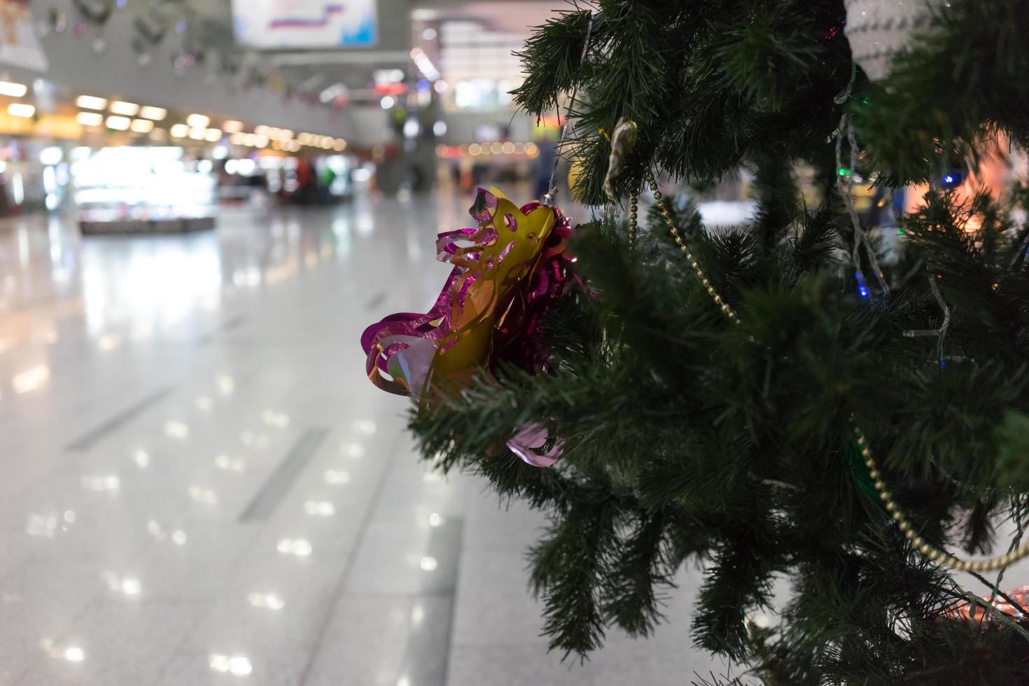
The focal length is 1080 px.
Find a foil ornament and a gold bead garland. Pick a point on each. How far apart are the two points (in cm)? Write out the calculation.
Foil ornament: at (481, 311), depth ≈ 73.0 cm
Gold bead garland: at (687, 252), depth ≈ 70.0 cm
Gap in the image plane ≈ 14.0 cm
Depth gap = 73.0 - 70.0 = 3.0 cm
Total distance = sqrt(gap in the image plane^2 + depth gap^2) = sqrt(14.0^2 + 3.0^2) = 14.3 cm
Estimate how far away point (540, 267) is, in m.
0.761
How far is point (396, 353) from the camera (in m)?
0.733
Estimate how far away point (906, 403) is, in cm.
58.3
